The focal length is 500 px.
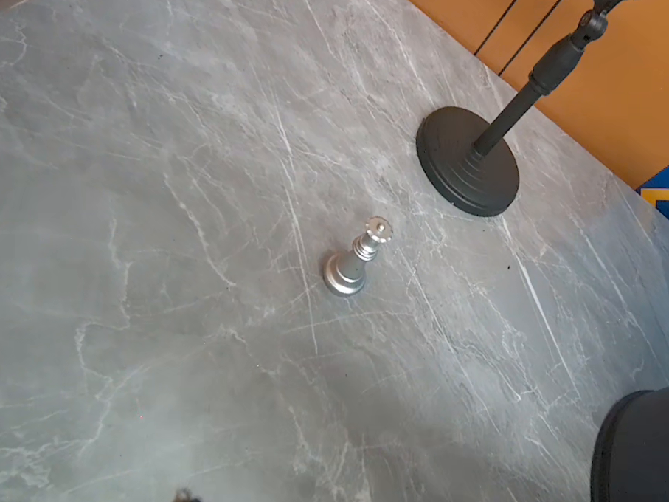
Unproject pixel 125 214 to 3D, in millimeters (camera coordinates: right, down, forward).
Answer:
(-120, -21, 336)

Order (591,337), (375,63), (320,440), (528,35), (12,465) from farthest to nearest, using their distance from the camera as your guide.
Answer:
1. (528,35)
2. (375,63)
3. (591,337)
4. (320,440)
5. (12,465)

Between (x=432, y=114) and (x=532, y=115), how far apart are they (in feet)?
0.591

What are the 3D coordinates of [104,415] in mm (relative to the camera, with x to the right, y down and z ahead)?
(-111, 77, 285)

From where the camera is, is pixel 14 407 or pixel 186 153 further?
pixel 186 153

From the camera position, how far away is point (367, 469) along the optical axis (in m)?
0.314

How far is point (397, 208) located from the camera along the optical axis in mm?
419

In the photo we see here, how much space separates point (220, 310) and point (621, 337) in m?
0.380

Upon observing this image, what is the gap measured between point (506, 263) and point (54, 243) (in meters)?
0.330

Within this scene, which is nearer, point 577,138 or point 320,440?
point 320,440

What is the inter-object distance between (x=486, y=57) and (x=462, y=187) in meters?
0.221

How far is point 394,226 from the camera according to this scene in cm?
40.8

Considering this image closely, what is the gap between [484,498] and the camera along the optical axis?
330 millimetres

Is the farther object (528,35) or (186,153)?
(528,35)

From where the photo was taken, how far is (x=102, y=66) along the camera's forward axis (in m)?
0.377

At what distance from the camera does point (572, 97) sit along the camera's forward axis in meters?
0.553

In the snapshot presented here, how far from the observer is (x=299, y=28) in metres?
0.469

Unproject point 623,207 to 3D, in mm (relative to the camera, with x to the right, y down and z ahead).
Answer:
(362, -51, 559)

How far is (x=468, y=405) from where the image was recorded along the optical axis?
0.358 m

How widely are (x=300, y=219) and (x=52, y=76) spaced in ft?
0.562

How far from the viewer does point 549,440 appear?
36.9 cm

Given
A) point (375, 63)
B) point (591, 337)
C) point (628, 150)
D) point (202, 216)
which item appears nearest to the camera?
point (202, 216)

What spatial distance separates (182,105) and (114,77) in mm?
43
